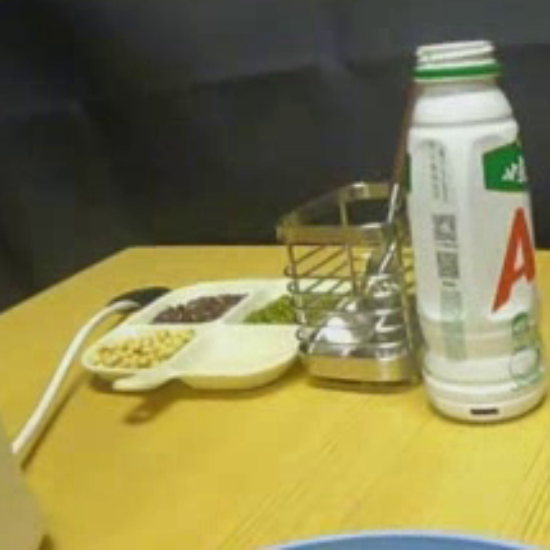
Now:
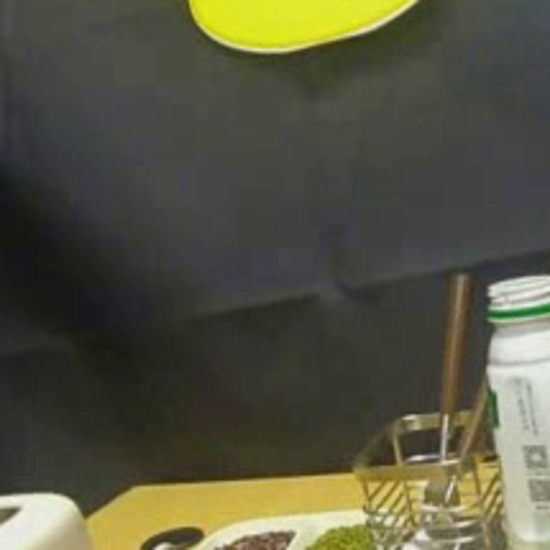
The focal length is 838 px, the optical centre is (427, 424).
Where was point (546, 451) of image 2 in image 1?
[455, 222]
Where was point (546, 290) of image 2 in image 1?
[477, 52]
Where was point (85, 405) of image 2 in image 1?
[90, 168]
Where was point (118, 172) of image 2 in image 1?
out of view
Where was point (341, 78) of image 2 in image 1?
out of view
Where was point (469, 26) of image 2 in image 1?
out of view
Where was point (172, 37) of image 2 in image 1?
out of view
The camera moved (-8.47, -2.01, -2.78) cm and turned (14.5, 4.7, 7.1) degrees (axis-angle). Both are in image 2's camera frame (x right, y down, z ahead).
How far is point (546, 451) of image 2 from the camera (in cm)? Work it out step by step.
Match in image 1: (455, 222)
Lens distortion: too large to triangulate
Depth by eye ≈ 42.2 cm
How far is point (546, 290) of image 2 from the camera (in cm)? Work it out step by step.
Match in image 1: (477, 52)
Lens distortion: too large to triangulate
Depth by eye ≈ 41.6 cm
